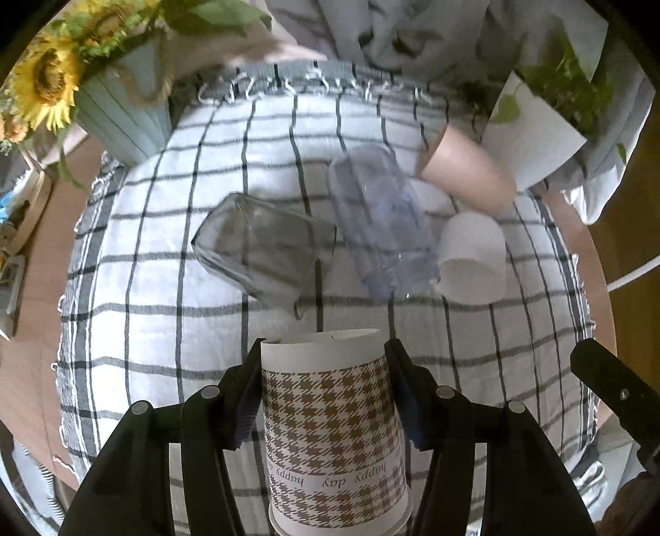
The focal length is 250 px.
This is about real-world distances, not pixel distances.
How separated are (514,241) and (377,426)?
0.296 metres

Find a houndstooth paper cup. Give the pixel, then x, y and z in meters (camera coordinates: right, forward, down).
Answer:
[334, 429], at (0.002, 0.075, 0.050)

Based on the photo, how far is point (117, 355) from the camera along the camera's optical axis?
169mm

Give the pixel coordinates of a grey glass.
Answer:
(264, 247)

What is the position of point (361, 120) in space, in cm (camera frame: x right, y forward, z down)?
(4.7, 29.6, -21.8)

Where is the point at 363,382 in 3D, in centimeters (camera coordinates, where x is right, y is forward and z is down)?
(1.3, 8.3, 3.6)

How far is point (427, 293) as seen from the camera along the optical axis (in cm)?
21.8

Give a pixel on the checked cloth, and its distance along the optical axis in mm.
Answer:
(164,330), 184 mm

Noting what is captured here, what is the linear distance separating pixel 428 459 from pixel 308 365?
0.586ft

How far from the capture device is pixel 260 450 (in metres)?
0.161

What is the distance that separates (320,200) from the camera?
243mm

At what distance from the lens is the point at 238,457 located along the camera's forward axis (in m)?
0.157

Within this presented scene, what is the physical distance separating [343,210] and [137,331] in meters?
0.210

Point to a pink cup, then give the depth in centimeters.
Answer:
(466,173), 22.0 centimeters

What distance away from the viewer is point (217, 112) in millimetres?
286

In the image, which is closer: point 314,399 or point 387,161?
point 314,399

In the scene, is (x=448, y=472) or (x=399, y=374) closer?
(x=448, y=472)

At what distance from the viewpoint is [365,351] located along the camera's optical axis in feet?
0.286

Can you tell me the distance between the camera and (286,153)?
0.262 metres

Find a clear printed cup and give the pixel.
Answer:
(383, 218)

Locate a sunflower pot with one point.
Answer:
(123, 120)

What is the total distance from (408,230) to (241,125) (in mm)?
265
